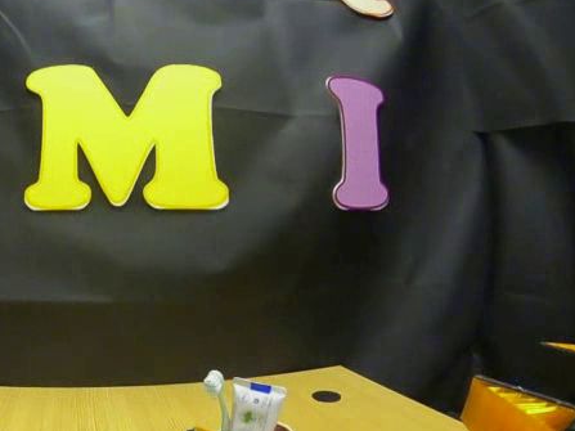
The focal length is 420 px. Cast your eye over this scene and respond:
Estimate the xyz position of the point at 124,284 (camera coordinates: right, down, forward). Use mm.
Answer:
(-231, 113, 544)

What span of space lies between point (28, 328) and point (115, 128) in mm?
367

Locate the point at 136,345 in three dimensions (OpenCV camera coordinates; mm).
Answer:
(-215, 220, 551)

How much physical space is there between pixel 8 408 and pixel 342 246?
617 mm

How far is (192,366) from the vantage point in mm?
595

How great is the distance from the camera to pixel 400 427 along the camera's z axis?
1.557 ft

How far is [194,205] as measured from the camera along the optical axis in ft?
2.010

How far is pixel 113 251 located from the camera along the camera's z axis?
542mm

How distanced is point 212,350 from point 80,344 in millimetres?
211

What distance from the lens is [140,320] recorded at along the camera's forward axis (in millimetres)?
557

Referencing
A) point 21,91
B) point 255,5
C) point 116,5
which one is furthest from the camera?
point 255,5

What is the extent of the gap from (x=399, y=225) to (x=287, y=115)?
1.060 ft

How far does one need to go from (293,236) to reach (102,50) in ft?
1.524

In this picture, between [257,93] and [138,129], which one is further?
[257,93]

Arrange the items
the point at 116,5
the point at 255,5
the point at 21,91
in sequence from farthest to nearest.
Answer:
the point at 255,5 → the point at 116,5 → the point at 21,91

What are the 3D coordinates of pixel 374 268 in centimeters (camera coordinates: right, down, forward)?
(17.6, 10.5, 79.3)

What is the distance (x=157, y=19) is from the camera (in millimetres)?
640

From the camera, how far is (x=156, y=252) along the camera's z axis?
57.4 cm

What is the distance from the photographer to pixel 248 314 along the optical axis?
2.134 ft

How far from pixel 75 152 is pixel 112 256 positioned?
0.603 feet

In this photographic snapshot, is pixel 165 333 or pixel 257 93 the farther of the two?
pixel 257 93

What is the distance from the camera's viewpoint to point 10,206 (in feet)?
1.574

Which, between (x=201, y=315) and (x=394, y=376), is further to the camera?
(x=394, y=376)
